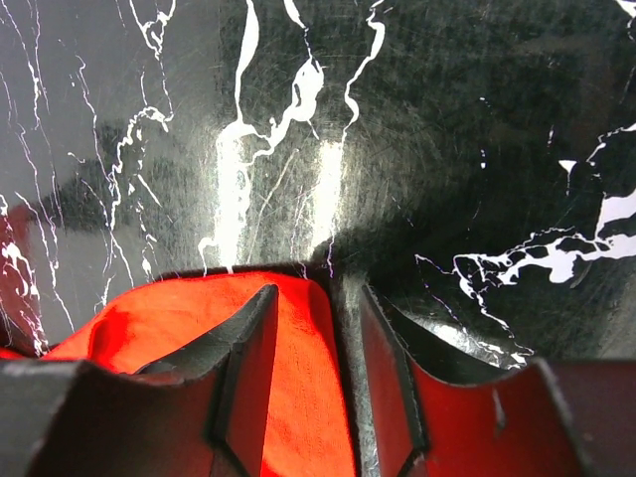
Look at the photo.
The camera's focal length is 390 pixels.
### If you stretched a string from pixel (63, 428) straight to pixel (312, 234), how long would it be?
12.5 centimeters.

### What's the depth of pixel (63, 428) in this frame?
3.2 centimeters.

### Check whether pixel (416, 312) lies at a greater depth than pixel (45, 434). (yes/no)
Yes.

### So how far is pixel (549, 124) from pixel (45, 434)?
12.4 centimeters.

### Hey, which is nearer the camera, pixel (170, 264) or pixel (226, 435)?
Pixel (226, 435).

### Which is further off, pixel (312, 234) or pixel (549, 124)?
Pixel (312, 234).

